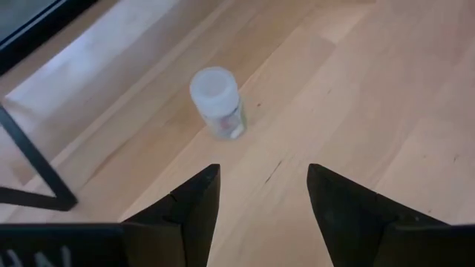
To bring the jaws onto the white bottle vertically in the wrist view, the gripper should travel 31 millimeters up.
Relative to the jaws, the side-to-side position of the white bottle is 28 millimeters to the left.
Counting only the direction the gripper points, the white bottle is ahead of the jaw tips by 71 millimeters.
